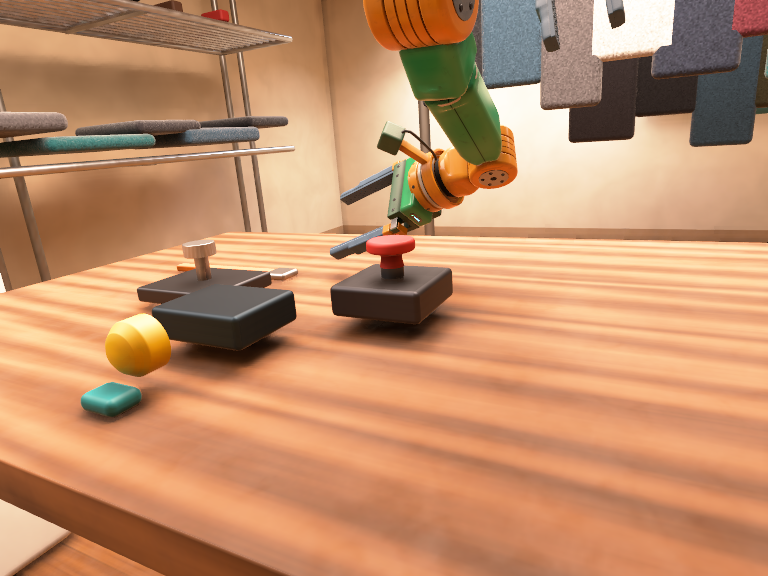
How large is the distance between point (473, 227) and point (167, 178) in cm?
259.9

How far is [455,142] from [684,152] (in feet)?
13.12

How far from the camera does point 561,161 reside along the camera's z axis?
414.8cm

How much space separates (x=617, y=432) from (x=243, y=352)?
11.88 inches

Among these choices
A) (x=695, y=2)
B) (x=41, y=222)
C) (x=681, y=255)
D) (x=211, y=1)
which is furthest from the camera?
(x=211, y=1)

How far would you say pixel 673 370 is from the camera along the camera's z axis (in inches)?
14.09

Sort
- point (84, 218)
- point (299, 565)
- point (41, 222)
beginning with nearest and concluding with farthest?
point (299, 565) → point (41, 222) → point (84, 218)

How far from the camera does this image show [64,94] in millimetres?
2711

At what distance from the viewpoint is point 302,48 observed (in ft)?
14.73

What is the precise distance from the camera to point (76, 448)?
12.47 inches

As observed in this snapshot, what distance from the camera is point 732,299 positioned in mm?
485

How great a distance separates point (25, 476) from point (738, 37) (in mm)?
2118

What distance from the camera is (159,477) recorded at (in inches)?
11.11

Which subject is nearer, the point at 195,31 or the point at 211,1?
the point at 195,31

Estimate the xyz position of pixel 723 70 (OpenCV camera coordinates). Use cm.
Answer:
(112.8, -72.3, 168.7)

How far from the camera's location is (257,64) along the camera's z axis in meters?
4.00

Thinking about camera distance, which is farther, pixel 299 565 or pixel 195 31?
pixel 195 31

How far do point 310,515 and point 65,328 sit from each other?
1.433ft

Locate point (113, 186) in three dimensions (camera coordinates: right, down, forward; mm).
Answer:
(-1595, -598, 2994)

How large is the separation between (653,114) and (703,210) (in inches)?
72.75

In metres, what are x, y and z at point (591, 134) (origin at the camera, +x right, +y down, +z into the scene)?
(1.018, -0.753, 2.492)

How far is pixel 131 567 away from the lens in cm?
119.2

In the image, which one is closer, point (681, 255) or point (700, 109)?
point (681, 255)
